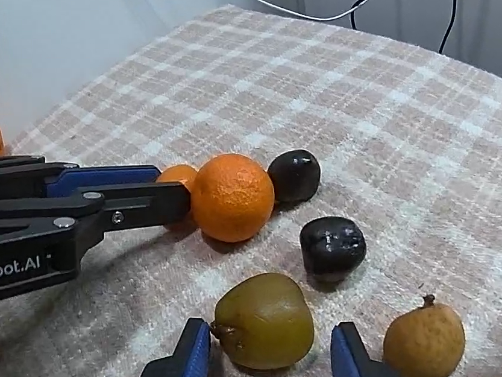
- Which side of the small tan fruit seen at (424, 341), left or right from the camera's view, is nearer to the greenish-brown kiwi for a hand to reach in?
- left
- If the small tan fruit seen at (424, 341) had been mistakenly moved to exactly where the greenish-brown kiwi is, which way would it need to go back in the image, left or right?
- right
